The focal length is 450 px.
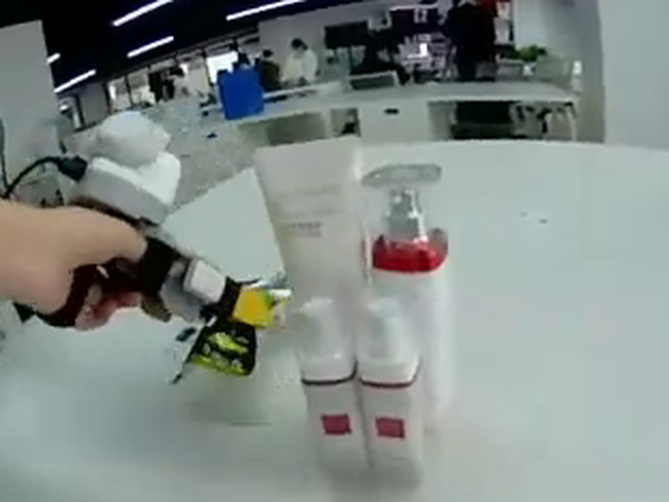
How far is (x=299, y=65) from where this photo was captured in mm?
5000

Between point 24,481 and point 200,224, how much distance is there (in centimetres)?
58.0

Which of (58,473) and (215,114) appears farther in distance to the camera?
(215,114)

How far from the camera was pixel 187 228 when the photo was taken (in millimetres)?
796

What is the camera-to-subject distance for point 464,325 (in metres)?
0.377

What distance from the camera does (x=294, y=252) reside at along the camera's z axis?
25.2 centimetres

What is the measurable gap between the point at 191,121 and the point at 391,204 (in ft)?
10.671

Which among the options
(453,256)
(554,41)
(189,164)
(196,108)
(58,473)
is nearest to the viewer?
(58,473)

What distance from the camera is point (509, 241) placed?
0.517m

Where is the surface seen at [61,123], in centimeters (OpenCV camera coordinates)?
(-247.8, -126.9, 347.7)

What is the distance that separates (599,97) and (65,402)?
2.831 m

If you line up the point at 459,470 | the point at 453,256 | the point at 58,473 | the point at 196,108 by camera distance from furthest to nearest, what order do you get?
the point at 196,108 → the point at 453,256 → the point at 58,473 → the point at 459,470

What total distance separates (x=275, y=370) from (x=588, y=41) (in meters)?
2.846

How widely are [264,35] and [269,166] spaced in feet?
20.118

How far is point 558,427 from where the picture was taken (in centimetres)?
25.0

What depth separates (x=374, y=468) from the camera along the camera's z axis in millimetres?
238

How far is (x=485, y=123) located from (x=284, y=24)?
11.960 feet

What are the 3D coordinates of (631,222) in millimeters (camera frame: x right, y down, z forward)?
(407, -56, 525)

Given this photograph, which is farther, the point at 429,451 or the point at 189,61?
the point at 189,61

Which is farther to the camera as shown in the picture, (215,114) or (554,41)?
(554,41)

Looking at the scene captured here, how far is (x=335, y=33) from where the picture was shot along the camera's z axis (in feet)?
16.819

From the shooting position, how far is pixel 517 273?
17.41 inches

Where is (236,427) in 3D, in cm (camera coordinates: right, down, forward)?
(-7.2, 12.8, 30.5)
